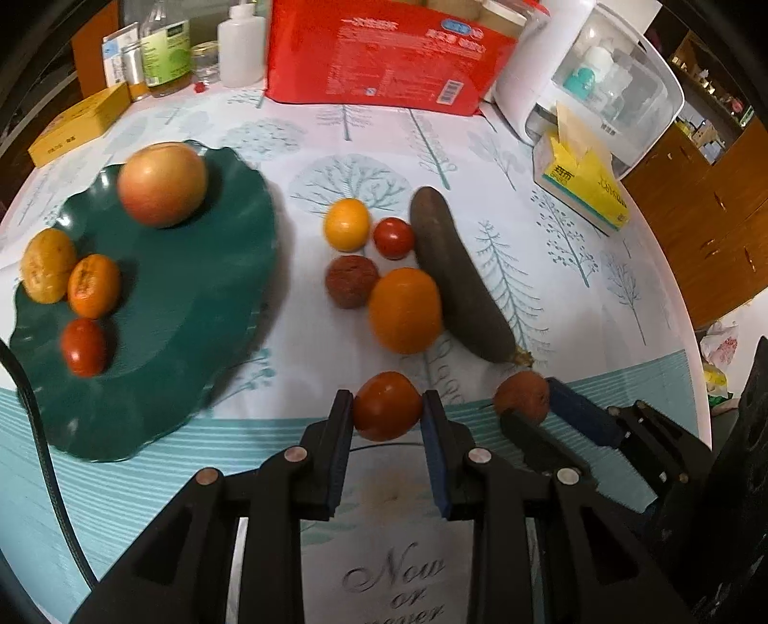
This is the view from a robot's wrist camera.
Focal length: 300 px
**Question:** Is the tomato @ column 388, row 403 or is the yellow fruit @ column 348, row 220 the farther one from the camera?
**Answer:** The yellow fruit

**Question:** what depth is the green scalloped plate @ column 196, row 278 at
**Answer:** 6.2 inches

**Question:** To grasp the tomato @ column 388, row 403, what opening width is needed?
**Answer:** 1.1 inches

